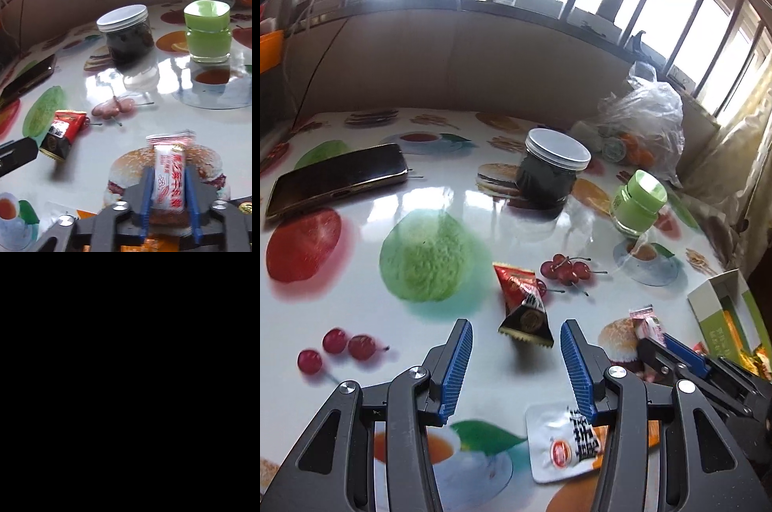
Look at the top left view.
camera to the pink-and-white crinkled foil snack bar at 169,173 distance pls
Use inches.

4.3in

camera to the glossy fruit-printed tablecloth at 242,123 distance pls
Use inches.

5.1in

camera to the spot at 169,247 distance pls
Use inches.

3.8in

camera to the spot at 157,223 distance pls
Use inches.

4.0in

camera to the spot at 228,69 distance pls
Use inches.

6.7in

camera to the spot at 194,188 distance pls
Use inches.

3.5in

